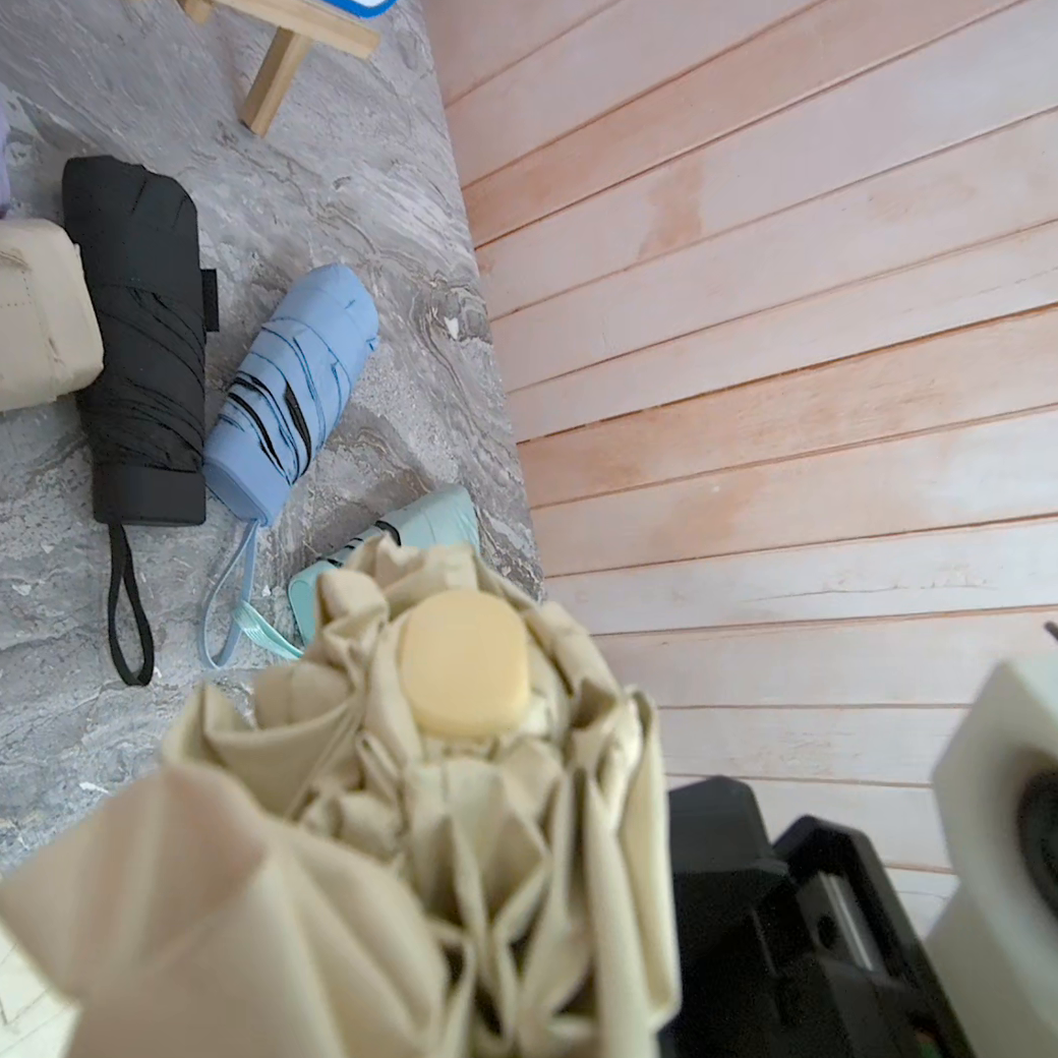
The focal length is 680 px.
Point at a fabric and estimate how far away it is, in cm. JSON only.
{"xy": [354, 928], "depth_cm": 6.9}
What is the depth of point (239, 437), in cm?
34.5
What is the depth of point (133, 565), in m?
0.31
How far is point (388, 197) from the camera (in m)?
0.52
